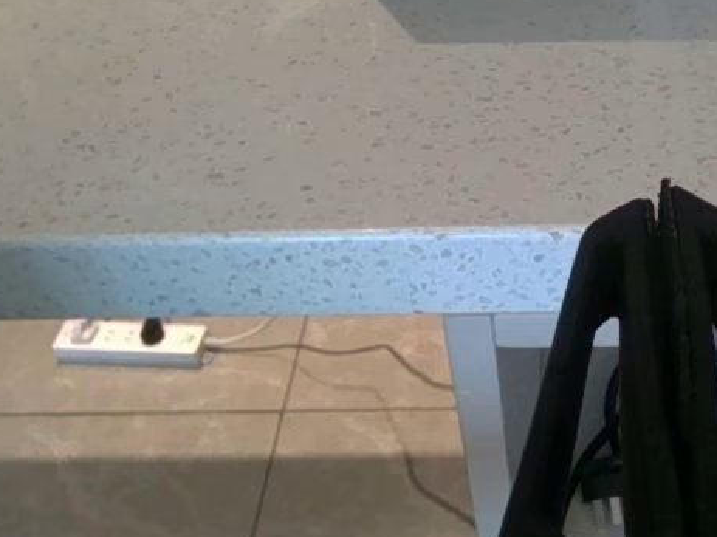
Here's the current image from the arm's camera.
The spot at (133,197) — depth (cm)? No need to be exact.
37 centimetres
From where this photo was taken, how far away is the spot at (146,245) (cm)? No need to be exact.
36 centimetres
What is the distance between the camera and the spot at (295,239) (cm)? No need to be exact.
35 centimetres
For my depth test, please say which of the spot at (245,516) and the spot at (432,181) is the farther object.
the spot at (245,516)
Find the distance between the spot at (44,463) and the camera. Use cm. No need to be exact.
145 centimetres
